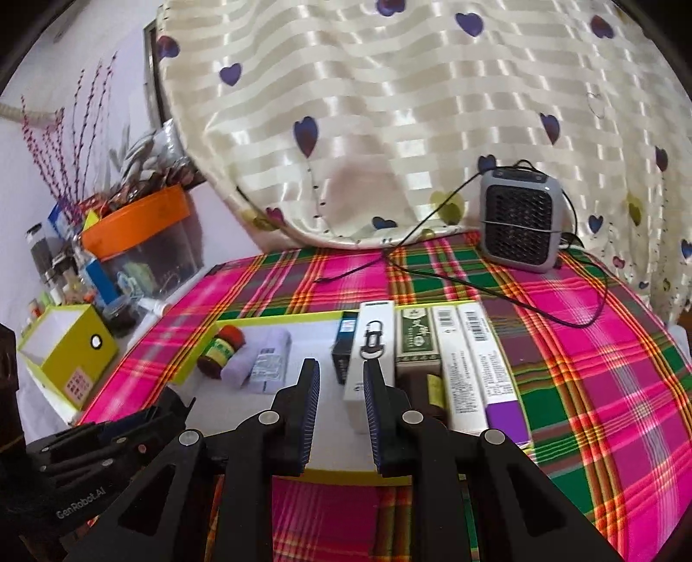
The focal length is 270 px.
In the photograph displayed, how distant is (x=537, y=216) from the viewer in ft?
0.832

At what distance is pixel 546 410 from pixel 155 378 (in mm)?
405

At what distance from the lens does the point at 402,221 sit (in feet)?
1.469

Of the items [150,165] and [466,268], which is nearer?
[466,268]

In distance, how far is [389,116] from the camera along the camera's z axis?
357mm

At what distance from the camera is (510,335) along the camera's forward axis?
0.719 ft

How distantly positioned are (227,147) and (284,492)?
51.7 centimetres

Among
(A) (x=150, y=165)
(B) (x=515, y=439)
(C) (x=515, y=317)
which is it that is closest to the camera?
(B) (x=515, y=439)

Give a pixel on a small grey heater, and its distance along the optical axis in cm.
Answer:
(521, 218), 27.1 cm

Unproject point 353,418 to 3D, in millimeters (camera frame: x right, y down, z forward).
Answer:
(6, 78, 160)

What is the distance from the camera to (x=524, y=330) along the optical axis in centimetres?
21.8

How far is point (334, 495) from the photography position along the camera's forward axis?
13.5 cm

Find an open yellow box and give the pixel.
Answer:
(72, 350)

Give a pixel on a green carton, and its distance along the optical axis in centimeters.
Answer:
(418, 342), 19.4 centimeters

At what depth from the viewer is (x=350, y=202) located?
40.5cm

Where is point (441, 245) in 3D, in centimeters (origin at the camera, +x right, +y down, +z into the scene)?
(16.1, -8.6, 41.7)

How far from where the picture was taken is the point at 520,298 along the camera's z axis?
25.9 cm

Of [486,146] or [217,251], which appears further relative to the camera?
[217,251]

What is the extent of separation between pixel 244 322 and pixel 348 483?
0.642 feet

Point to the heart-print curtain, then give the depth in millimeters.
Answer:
[389, 108], 351 millimeters

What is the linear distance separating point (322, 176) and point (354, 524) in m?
0.402
